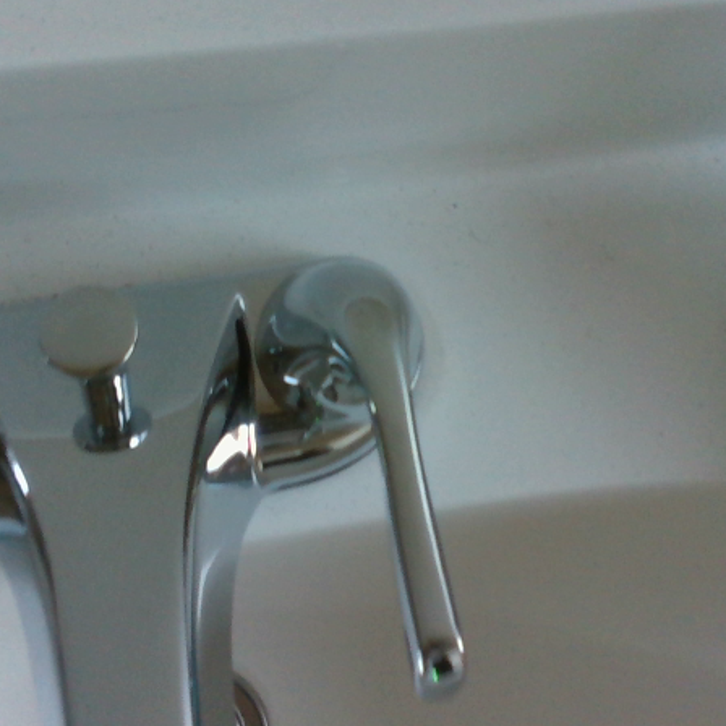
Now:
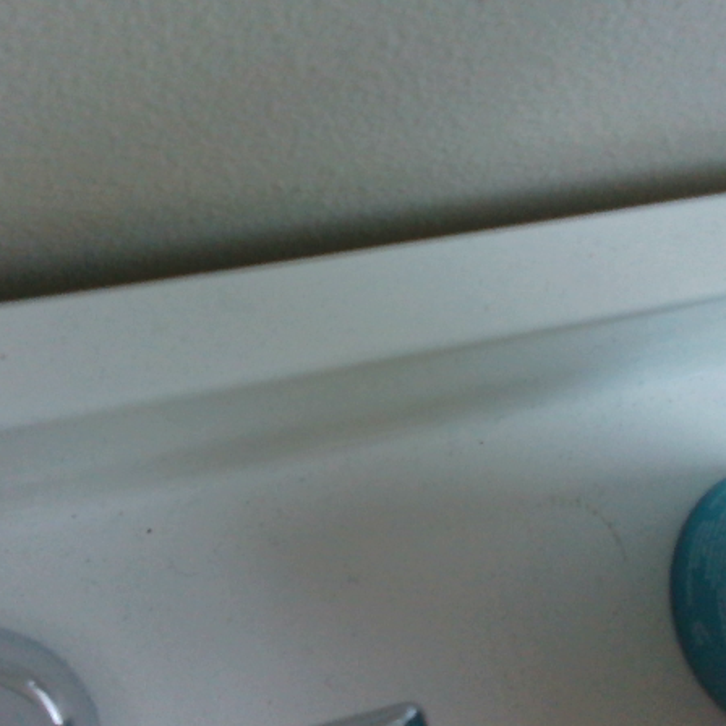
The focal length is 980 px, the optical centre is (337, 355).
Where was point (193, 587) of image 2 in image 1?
[486, 250]
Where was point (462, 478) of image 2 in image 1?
[700, 188]
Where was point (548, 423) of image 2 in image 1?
out of view
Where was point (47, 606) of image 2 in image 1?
[380, 252]
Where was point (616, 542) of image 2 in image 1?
out of view
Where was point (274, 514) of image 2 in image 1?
[548, 202]
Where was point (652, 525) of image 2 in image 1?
out of view
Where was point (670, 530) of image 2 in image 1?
out of view
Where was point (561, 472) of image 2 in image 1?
out of view
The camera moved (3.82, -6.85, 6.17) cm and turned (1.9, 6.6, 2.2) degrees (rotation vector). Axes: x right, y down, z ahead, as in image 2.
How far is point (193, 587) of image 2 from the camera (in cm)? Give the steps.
Match in image 1: (486, 250)
Lens distortion: small
Without the rotation = (486, 250) rotated by (-1.9, -6.6, -2.2) degrees = (368, 280)
Shift in y = 280 - 587 = -307 px
Pixels from centre = 280 - 355 = -75 px
Depth = (focal length * move down - pixels from centre * move ahead) / shift = (980 * (-6.85) - (-75) * 6.17) / (-307) = (-6713 - (-462.75)) / (-307) = -6250.25 / (-307) = 20.4 cm
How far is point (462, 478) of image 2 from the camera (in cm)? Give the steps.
Match in image 1: (700, 188)
Lens distortion: small
Without the rotation = (700, 188) rotated by (-1.9, -6.6, -2.2) degrees = (569, 215)
Shift in y = 215 - 478 = -263 px
Pixels from centre = 215 - 355 = -140 px
Depth = (focal length * move down - pixels from centre * move ahead) / shift = (980 * (-6.85) - (-140) * 6.17) / (-263) = (-6713 - (-863.8)) / (-263) = -5849.2 / (-263) = 22.2 cm
